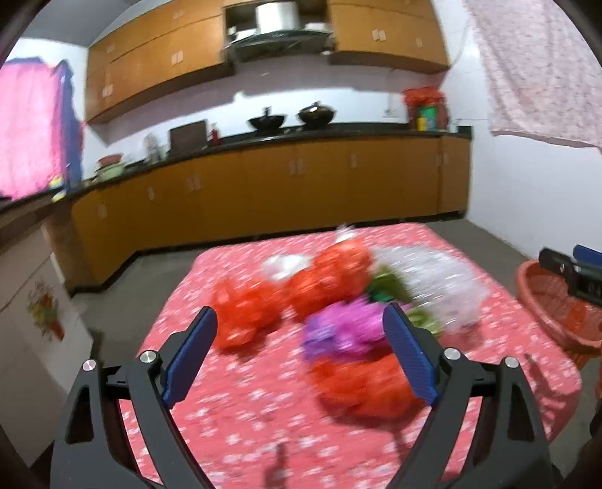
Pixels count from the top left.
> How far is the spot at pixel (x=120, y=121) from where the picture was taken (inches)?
68.1 in
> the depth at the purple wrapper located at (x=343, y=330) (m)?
0.217 m
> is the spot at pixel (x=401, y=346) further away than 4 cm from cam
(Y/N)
Y
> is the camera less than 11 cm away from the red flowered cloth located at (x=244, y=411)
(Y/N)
N
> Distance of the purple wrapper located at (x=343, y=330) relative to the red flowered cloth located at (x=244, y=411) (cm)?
12.9 cm
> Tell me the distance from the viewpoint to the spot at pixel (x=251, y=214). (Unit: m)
1.707 m
